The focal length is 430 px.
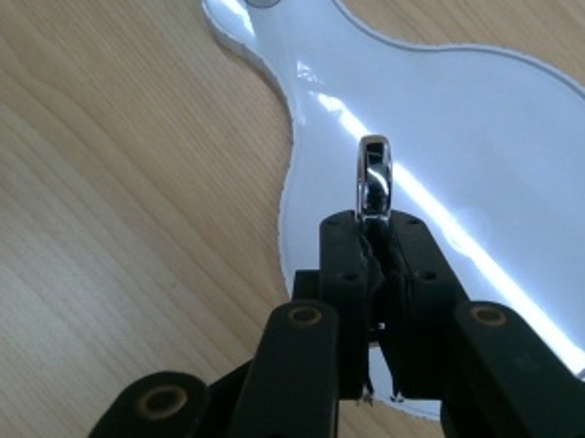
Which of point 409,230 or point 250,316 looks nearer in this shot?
point 409,230

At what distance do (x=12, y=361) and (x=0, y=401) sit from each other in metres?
0.019

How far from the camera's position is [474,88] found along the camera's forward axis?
191 mm

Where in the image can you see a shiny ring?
[373, 177]

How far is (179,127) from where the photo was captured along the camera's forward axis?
210mm

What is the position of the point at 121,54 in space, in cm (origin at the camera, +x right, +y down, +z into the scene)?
(-8.1, -7.9, 21.4)

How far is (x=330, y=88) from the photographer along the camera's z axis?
19.5 cm

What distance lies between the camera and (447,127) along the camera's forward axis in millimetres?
191

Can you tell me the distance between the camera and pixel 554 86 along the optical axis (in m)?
0.187

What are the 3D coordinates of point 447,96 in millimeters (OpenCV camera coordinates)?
(71, -56, 192)

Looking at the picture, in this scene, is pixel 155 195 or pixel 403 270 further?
pixel 155 195

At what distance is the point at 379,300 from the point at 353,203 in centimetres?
10.6

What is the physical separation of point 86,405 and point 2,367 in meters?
0.043

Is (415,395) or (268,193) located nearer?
(415,395)

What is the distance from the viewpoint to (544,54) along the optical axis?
0.653ft

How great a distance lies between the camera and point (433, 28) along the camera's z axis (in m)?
0.204

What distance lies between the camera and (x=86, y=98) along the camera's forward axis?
215 millimetres

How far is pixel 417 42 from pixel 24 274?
216 millimetres
